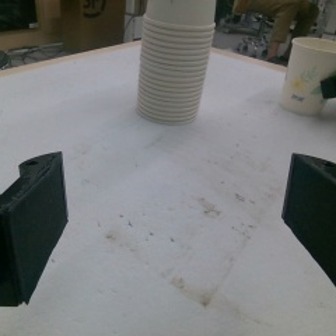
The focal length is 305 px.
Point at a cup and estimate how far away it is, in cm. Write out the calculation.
Position in the image: (314, 75)
Endpoints: (310, 115), (326, 39)
Size in the image = √((326 - 310)² + (115 - 39)²) = 78 px
True size ≈ 10.0 cm
Distance = focal length · true size / size in the image = 305 · 10.0 / 78 = 39.1 cm
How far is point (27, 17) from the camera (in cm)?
248.6
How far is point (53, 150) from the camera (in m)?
0.27
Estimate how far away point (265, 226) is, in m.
0.22
